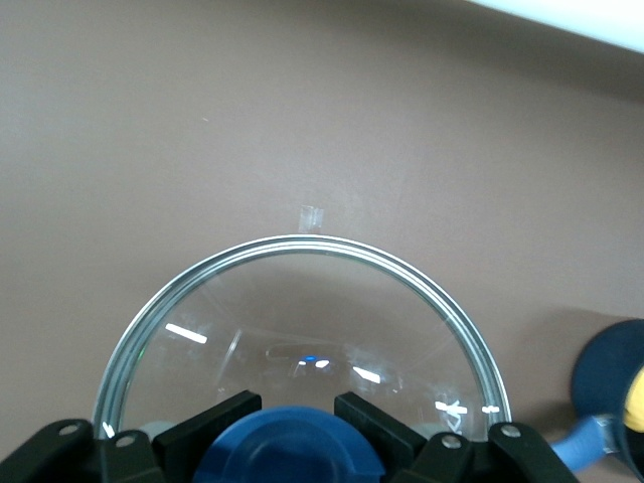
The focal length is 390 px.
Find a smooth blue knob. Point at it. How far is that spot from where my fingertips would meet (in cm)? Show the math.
Where the fingertips would meet: pixel (300, 393), depth: about 16.4 cm
Smooth blue knob: pixel (290, 448), depth: about 11.3 cm
Forward = object depth - fingertip depth = 11.3 - 16.4 = -5.1 cm
Right of the fingertips: about 0.0 cm
Down from the fingertips: about -0.3 cm
Distance = sqrt(forward^2 + right^2 + down^2) = sqrt((-5.1)^2 + 0.0^2 + (-0.3)^2) = 5.1 cm
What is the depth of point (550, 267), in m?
0.43
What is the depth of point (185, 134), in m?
0.42
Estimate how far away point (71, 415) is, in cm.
42.3
